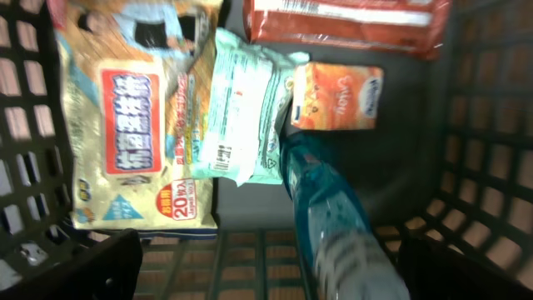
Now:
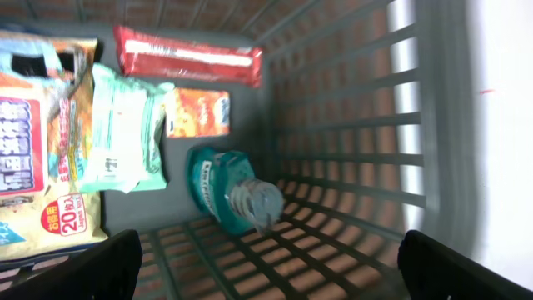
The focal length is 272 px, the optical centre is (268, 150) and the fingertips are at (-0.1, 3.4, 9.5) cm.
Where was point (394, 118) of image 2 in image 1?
out of view
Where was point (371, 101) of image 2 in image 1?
out of view
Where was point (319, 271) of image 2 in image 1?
out of view
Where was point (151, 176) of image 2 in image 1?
[266, 171]
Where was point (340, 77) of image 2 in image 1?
out of view
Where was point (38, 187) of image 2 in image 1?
[156, 167]
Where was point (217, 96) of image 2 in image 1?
[366, 75]
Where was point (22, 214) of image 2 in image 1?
[140, 194]
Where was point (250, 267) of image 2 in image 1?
out of view
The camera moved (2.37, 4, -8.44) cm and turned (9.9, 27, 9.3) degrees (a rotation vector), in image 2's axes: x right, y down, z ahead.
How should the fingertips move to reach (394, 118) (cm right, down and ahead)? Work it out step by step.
Match in image 1: out of view, so can't triangulate
Depth by eye ≈ 24.0 cm
Right of the camera = (x - centre x) * depth / focal length = (394 - 268) * 24.0 / 272 = 11.1 cm
Down from the camera = (y - centre y) * depth / focal length = (118 - 150) * 24.0 / 272 = -2.8 cm
Offset = (right, down, depth) - fingertips = (11.1, -2.8, 24.0) - (-0.1, 3.4, 9.5) = (11.2, -6.2, 14.5) cm
Between the fingers? no
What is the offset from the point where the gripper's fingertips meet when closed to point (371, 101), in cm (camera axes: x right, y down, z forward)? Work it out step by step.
Match in image 1: out of view, so can't triangulate
Depth by eye ≈ 25.5 cm
Right of the camera = (x - centre x) * depth / focal length = (371 - 268) * 25.5 / 272 = 9.7 cm
Down from the camera = (y - centre y) * depth / focal length = (101 - 150) * 25.5 / 272 = -4.6 cm
Offset = (right, down, depth) - fingertips = (9.7, -4.6, 25.5) - (-0.1, 3.4, 9.5) = (9.8, -8.0, 16.0) cm
Between the fingers? no
